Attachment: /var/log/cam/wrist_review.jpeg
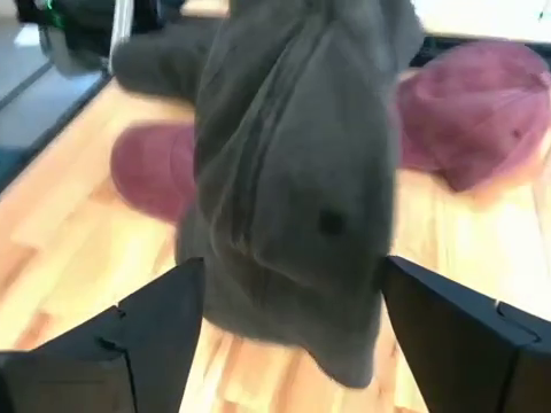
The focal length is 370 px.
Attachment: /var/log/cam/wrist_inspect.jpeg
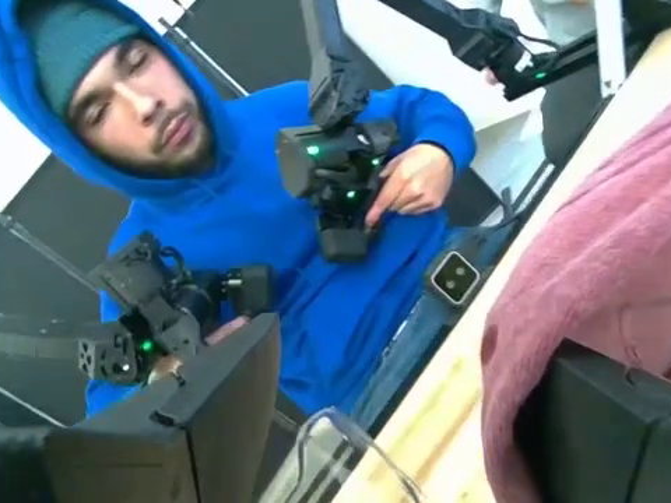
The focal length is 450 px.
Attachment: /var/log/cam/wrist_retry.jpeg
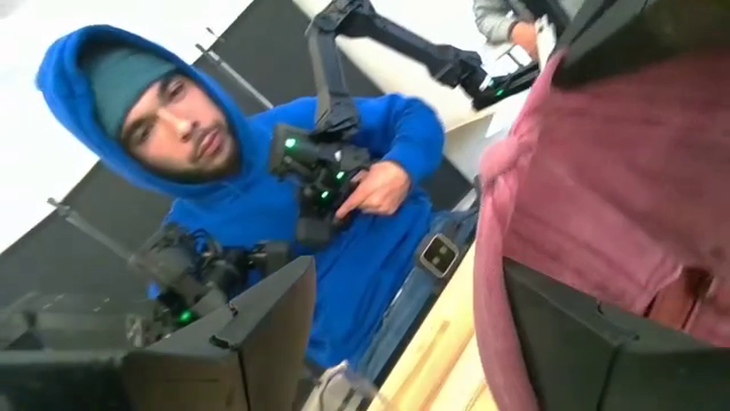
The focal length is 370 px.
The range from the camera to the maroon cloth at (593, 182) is 5.5 inches.
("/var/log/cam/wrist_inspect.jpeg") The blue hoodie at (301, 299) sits 27.7 inches from the camera.
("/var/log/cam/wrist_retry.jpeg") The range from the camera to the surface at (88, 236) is 80.9 inches.
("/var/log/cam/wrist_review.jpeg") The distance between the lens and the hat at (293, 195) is 4.6 inches.
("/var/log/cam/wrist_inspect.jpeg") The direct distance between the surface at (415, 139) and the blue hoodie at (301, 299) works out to 11.8 inches.
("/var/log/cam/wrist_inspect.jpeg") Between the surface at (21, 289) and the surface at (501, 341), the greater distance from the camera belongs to the surface at (21, 289).
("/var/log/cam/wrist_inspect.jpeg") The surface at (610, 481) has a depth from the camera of 2.5 inches.
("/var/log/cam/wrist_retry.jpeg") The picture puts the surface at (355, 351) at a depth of 28.1 inches.
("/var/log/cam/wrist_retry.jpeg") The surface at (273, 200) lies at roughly 27.9 inches from the camera.
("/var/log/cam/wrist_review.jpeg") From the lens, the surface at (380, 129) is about 4.3 inches away.
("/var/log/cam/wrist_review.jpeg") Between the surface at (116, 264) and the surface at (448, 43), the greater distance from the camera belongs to the surface at (448, 43).
